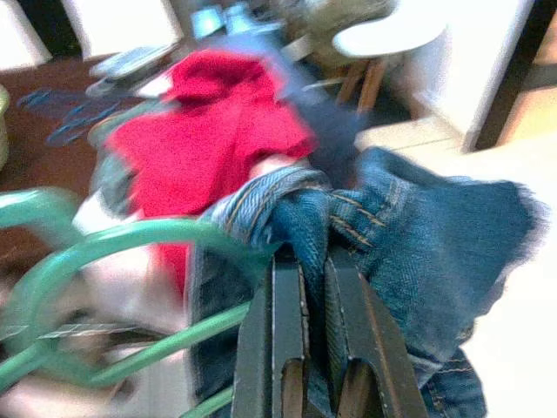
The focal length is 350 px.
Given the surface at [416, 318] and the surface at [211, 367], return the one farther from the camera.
the surface at [211, 367]
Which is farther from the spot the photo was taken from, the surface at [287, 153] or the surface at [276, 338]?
the surface at [287, 153]
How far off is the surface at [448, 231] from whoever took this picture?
approximately 11.2 cm
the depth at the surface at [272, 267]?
approximately 8.8 cm
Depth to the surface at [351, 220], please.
approximately 10.8 cm
